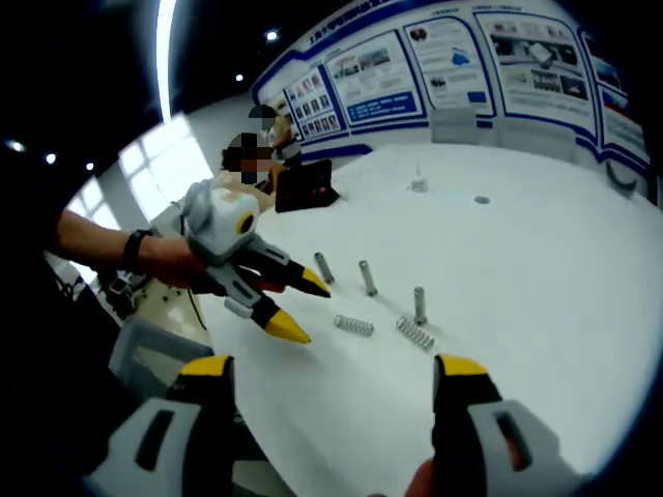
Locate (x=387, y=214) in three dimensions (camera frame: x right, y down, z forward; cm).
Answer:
(12.0, -9.5, 47.6)

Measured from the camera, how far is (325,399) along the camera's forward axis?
204 mm

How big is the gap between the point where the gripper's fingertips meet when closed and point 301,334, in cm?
9.4

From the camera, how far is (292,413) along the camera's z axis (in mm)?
198

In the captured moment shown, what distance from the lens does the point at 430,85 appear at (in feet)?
4.750

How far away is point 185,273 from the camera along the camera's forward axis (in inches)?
8.47

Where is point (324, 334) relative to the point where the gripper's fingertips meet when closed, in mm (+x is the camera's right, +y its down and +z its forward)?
(-18, 43, 154)

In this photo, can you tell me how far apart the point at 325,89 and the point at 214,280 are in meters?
3.146

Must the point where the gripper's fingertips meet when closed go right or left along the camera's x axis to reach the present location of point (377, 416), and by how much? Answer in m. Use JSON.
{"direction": "right", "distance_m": 0.039}

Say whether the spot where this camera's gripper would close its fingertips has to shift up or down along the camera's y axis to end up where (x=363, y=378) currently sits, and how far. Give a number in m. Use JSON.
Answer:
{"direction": "down", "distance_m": 0.073}

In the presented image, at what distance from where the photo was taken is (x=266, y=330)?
0.205m

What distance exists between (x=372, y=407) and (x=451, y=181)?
571 millimetres

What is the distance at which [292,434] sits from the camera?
0.576 feet

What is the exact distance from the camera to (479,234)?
12.80 inches

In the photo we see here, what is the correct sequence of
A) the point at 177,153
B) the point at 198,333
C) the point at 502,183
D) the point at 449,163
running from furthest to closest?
the point at 177,153, the point at 198,333, the point at 449,163, the point at 502,183

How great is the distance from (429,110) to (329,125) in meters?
1.590

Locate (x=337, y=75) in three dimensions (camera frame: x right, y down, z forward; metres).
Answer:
(0.029, -2.294, 2.034)

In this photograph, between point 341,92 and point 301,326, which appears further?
point 341,92

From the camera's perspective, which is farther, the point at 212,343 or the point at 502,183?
the point at 502,183

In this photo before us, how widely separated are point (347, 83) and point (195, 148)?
3185 millimetres

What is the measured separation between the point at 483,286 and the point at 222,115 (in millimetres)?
5011

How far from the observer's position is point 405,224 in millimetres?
425

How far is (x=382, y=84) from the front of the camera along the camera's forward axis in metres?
1.784

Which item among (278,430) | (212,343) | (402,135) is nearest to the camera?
(278,430)

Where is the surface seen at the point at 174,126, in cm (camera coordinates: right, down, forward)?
(-316.0, -256.7, 282.6)

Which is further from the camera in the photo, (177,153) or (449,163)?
(177,153)

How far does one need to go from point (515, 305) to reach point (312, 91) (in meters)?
3.429
